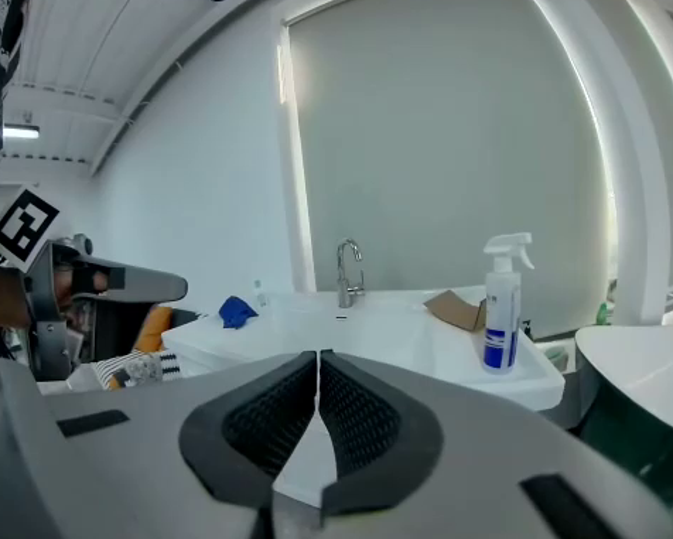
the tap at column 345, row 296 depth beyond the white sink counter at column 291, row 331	117 millimeters
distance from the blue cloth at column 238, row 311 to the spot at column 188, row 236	851 millimeters
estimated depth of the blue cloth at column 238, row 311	759 millimeters
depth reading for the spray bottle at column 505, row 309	308 millimeters
